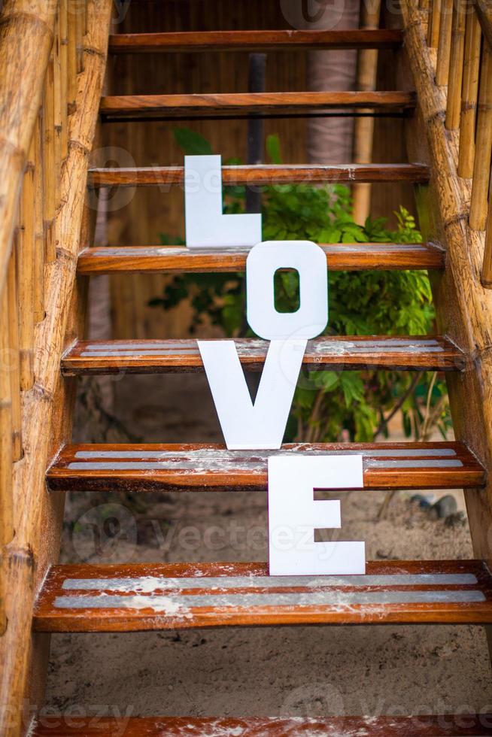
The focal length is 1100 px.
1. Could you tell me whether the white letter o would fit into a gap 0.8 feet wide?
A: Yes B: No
A
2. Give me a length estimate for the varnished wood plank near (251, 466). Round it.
3 feet
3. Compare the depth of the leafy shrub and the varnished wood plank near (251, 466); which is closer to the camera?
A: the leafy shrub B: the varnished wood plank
B
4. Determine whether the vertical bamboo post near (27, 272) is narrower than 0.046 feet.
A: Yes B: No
B
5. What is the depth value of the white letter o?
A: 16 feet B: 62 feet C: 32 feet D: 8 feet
D
